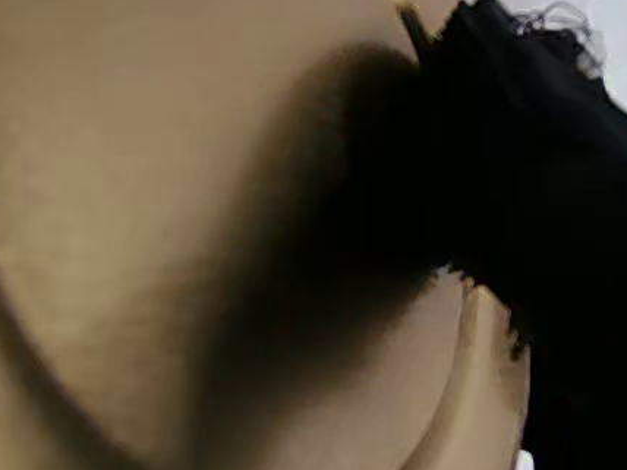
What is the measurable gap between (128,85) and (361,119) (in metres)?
0.030

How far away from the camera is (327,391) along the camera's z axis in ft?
0.322

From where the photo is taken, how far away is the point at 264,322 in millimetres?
95

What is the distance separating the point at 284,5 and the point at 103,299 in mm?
43

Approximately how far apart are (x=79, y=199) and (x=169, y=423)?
0.083 ft

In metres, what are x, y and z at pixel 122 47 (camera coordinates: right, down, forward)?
(-0.021, -0.021, 0.091)

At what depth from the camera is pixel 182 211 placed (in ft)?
0.304

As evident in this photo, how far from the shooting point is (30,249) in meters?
0.082

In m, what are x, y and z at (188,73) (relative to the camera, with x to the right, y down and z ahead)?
(-0.014, -0.019, 0.095)

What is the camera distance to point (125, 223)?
3.49 inches

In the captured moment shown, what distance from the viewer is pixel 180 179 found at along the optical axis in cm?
9.3

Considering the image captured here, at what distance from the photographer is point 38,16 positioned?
0.282 feet

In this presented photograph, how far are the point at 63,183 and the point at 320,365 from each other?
1.42 inches

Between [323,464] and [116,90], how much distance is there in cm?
4.9

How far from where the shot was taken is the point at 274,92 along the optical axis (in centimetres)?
10.1

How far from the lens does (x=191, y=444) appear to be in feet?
0.284

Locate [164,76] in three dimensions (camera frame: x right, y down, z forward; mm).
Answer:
(-17, -18, 94)
